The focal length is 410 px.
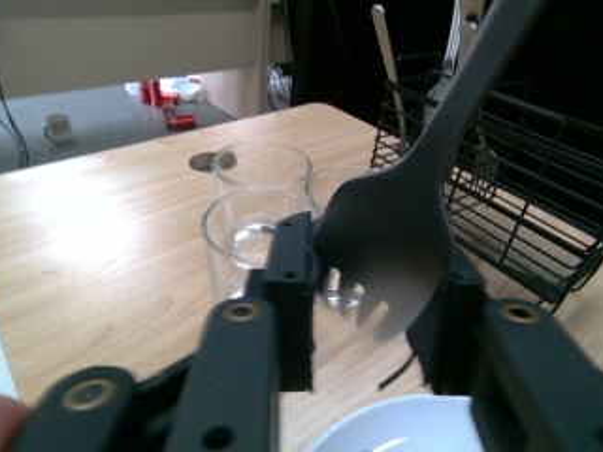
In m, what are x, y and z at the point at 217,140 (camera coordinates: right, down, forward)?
(-0.104, -0.107, 0.515)

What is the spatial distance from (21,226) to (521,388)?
0.402 metres

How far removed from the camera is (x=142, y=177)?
0.432 metres

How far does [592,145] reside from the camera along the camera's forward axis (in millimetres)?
891

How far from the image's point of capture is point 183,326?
11.18 inches

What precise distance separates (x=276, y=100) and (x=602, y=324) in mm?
2174

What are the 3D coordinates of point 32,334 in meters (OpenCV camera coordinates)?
(-0.173, 0.070, 0.270)

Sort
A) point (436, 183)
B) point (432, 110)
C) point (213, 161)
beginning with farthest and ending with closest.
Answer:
point (432, 110), point (213, 161), point (436, 183)

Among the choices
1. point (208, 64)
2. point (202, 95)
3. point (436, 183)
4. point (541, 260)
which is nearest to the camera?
point (436, 183)

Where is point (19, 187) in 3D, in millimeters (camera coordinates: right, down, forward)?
(-270, -37, 402)

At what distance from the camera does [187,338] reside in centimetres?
27.6

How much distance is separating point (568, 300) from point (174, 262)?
12.93 inches

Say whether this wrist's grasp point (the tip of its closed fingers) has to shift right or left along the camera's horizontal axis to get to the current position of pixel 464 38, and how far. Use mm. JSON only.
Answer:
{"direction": "right", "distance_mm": 93}

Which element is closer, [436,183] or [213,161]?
[436,183]

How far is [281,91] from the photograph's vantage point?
7.800 feet

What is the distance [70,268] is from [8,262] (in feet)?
0.154

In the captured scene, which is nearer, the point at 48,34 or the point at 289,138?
the point at 289,138

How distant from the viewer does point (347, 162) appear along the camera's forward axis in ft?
1.622

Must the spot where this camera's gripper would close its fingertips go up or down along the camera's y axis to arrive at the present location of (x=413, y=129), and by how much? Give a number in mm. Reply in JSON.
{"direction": "up", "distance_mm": 97}

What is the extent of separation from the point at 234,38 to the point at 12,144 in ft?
3.304

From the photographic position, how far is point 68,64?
1405 millimetres

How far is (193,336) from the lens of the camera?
0.278m

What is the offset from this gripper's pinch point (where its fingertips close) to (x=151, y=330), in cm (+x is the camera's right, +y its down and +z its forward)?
(-11.5, 6.3, 16.6)

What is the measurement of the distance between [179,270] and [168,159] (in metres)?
0.186

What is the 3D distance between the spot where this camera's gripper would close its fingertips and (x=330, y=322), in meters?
0.194

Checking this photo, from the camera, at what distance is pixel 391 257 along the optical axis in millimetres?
86
